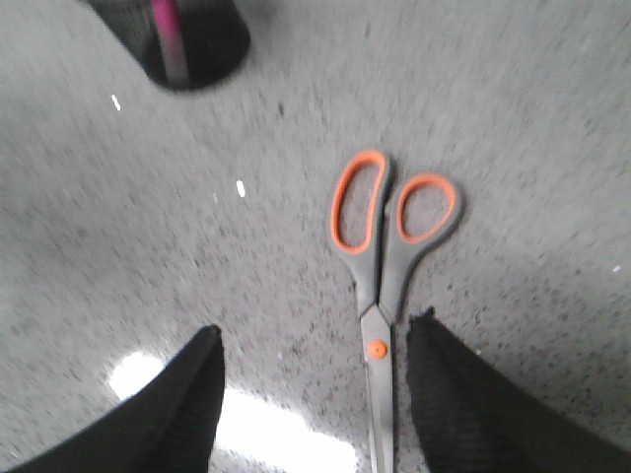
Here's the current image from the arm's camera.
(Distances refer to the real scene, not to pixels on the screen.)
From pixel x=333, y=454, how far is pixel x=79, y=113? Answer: 284 mm.
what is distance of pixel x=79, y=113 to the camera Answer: 348 mm.
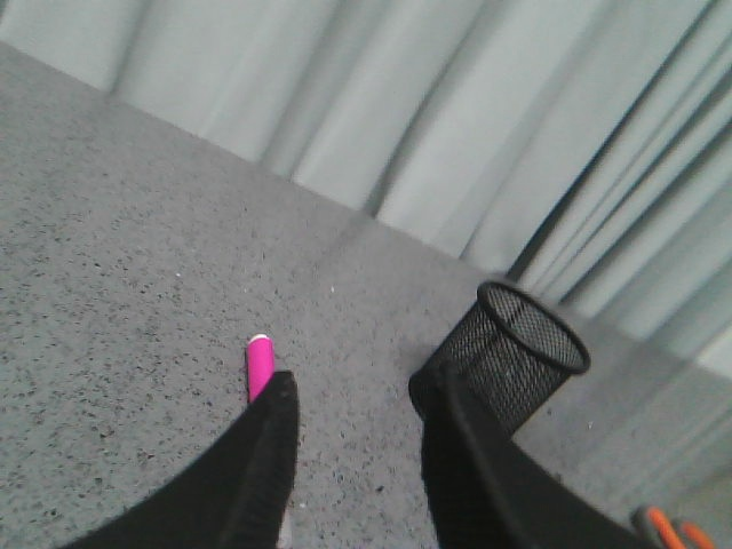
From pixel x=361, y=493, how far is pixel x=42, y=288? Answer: 206 mm.
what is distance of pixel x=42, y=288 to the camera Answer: 307 mm.
